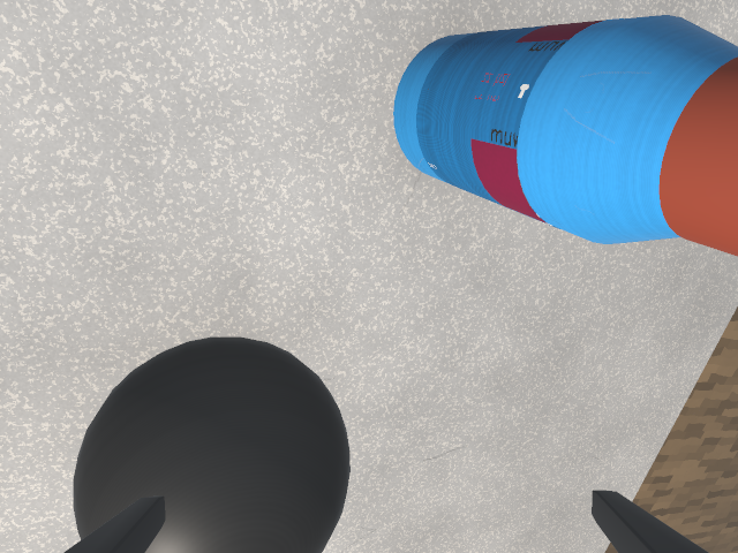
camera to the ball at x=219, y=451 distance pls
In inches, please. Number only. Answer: 3.9
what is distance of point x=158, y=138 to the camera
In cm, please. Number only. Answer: 12.5
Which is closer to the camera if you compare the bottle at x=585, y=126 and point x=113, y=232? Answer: bottle at x=585, y=126
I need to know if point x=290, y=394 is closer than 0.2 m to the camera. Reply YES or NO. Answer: YES
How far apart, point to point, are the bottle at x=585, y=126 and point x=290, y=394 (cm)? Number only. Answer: 8.2
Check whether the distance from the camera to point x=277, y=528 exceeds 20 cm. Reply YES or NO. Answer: NO
